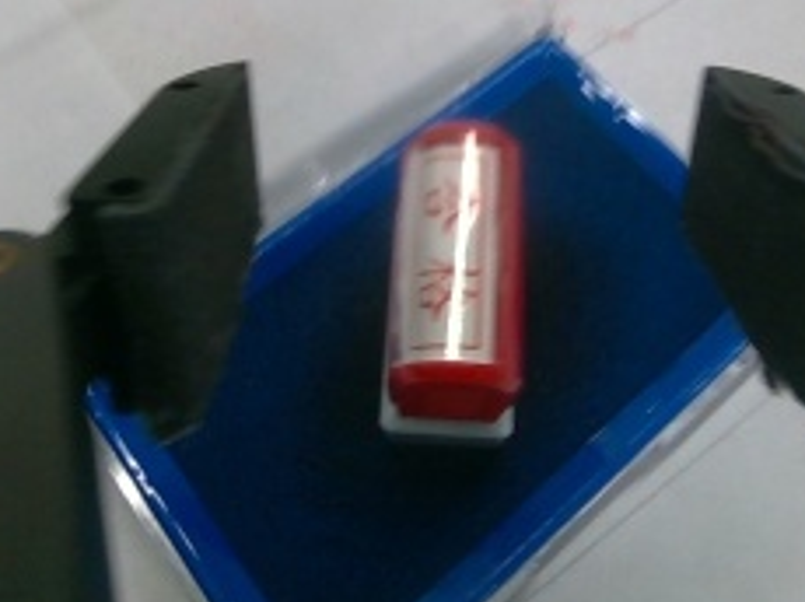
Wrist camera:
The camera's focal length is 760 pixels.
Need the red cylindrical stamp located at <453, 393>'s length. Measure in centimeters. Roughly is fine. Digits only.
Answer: 6
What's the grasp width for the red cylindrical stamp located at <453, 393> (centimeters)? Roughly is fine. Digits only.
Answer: 2
